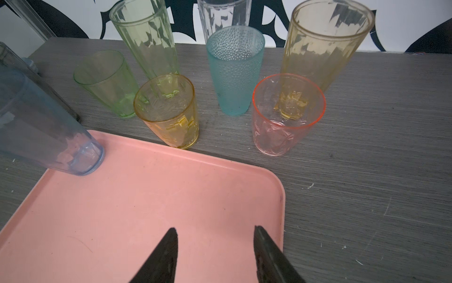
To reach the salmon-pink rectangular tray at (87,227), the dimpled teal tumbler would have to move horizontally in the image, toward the left.
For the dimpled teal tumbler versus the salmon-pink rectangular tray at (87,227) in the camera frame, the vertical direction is up.
